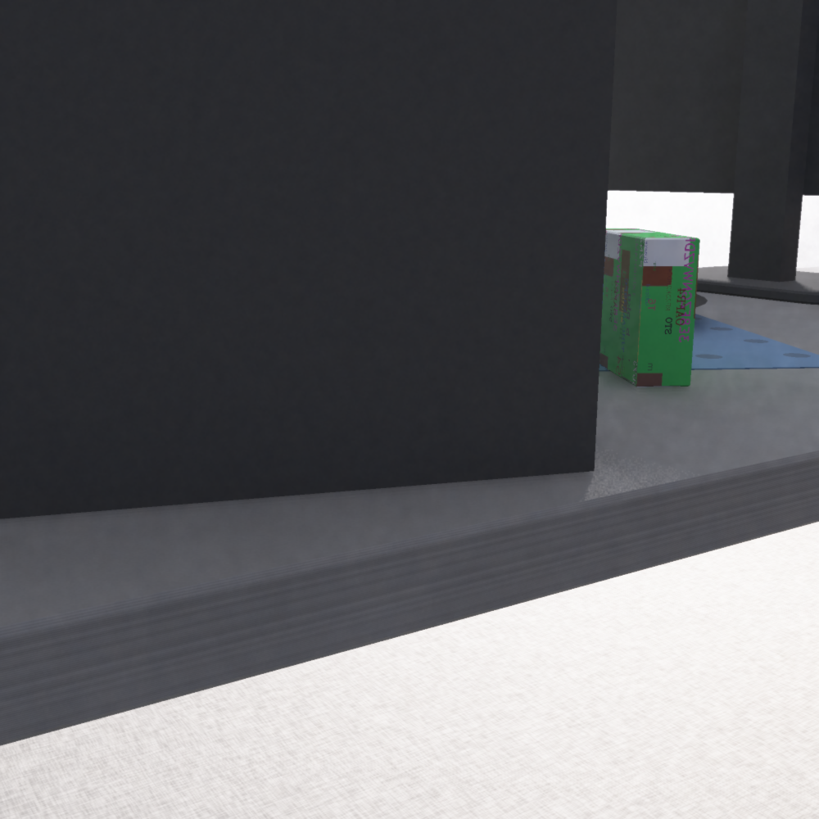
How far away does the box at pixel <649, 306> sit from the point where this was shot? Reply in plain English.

0.50 meters.

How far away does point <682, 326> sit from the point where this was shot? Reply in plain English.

0.51 meters.

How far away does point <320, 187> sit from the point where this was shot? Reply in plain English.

0.32 meters.

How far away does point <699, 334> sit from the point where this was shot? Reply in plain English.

0.69 meters.

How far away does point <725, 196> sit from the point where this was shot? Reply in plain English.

3.30 meters.

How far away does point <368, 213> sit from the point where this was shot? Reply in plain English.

0.32 meters.

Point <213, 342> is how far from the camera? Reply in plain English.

The depth is 0.32 meters.

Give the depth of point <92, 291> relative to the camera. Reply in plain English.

It's roughly 0.31 meters from the lens.

